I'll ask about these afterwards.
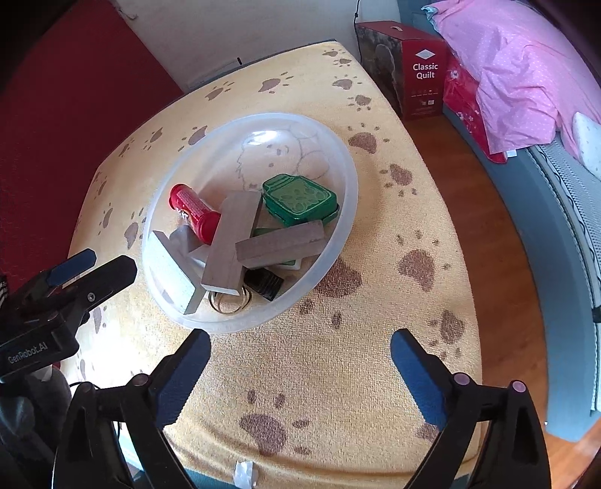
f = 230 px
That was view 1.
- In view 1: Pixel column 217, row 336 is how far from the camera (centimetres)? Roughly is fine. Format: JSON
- {"answer_cm": 19}
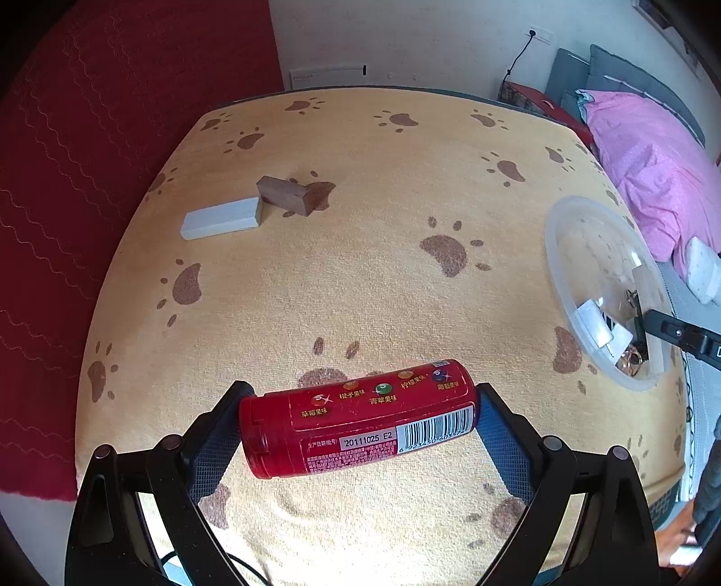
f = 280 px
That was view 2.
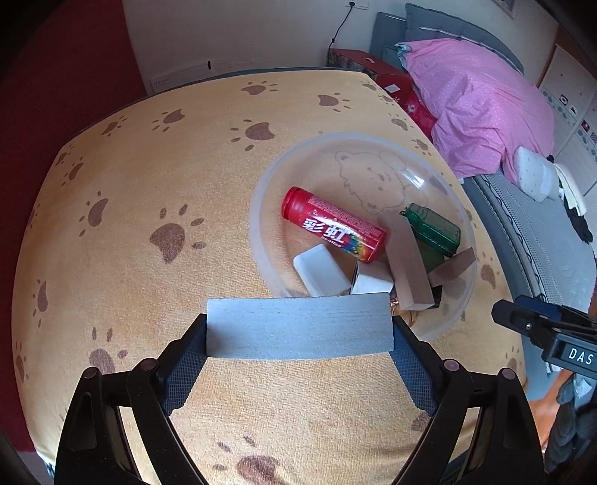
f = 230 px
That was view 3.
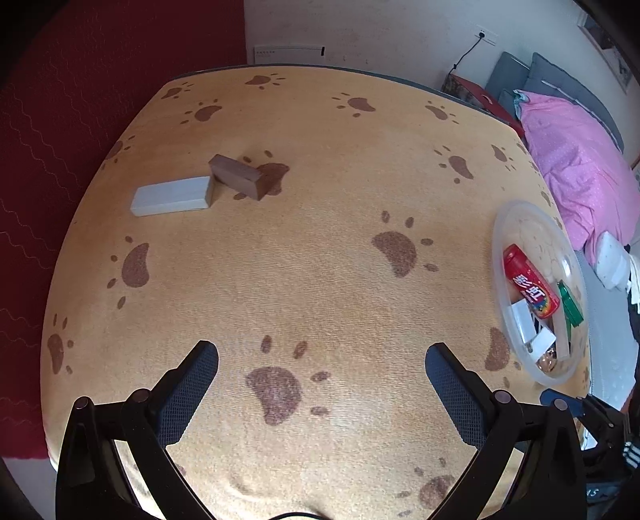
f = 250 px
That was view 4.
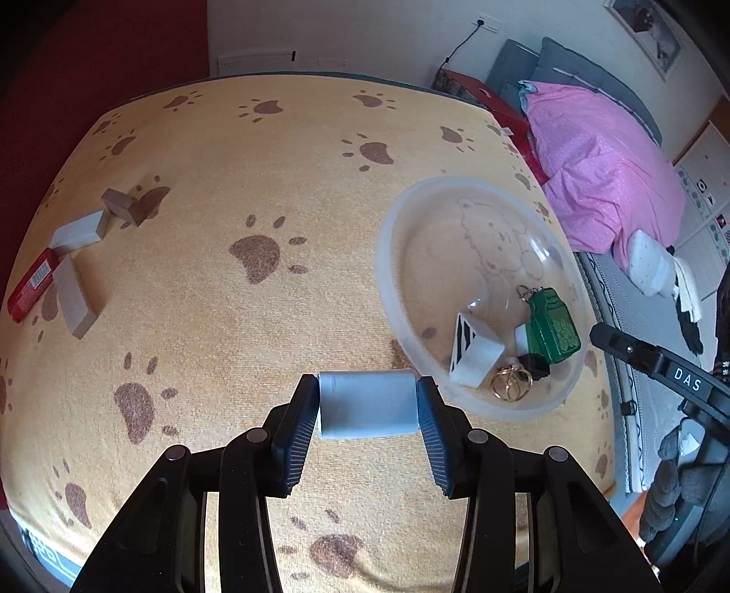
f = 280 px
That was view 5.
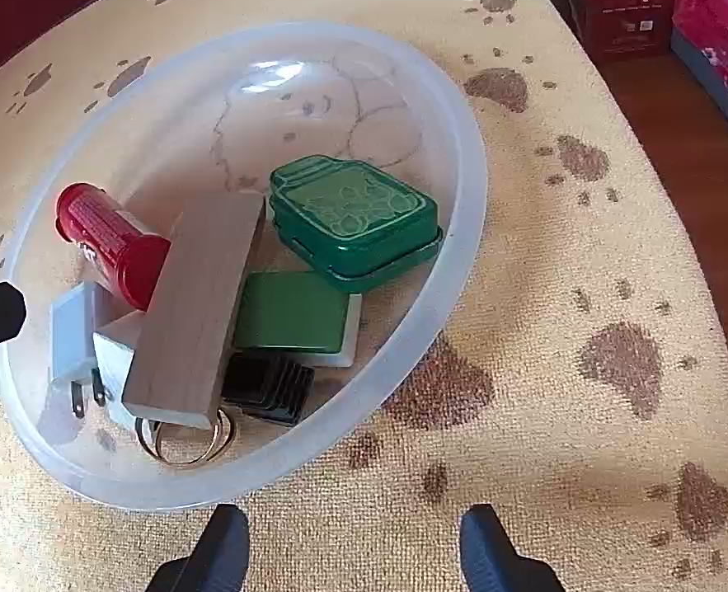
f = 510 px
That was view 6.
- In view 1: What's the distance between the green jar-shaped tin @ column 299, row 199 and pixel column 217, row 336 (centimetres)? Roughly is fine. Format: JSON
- {"answer_cm": 14}
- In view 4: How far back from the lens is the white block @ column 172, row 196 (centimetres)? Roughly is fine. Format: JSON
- {"answer_cm": 20}
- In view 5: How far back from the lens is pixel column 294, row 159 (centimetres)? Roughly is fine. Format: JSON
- {"answer_cm": 25}
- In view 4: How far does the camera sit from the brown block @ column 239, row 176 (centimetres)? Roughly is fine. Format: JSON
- {"answer_cm": 20}
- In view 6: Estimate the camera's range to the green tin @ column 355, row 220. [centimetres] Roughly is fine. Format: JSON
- {"answer_cm": 16}
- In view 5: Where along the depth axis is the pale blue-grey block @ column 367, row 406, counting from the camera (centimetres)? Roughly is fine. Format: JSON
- {"answer_cm": 11}
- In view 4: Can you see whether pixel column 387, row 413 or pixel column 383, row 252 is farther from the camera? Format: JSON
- {"answer": "pixel column 383, row 252"}
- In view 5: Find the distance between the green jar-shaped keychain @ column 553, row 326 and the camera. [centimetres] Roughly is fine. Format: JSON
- {"answer_cm": 20}
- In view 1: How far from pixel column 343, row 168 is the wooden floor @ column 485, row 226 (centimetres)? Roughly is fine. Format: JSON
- {"answer_cm": 96}
